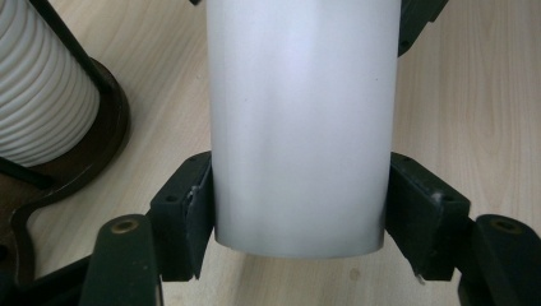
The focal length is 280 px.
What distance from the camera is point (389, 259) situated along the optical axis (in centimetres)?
15.5

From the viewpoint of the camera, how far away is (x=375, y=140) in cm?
7.2

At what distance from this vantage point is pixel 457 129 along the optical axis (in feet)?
0.63

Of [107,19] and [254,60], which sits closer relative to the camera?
[254,60]

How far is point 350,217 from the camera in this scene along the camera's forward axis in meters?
0.07

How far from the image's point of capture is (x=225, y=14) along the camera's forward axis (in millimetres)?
68

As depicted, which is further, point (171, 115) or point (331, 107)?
point (171, 115)

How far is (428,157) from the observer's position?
0.18 meters

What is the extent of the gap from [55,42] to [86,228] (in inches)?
3.86

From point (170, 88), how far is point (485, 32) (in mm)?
262

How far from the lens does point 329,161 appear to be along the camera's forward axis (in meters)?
0.07

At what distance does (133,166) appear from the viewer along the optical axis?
0.17 m

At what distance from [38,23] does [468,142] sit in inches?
9.99

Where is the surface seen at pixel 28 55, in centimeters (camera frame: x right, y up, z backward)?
(-10.4, 4.2, -11.8)

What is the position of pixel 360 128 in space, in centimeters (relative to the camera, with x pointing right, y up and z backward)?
(2.2, 0.6, -6.9)

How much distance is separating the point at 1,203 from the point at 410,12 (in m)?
0.21

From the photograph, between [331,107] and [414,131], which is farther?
[414,131]

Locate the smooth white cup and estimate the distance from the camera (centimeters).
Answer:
[300, 121], 6.6 centimeters
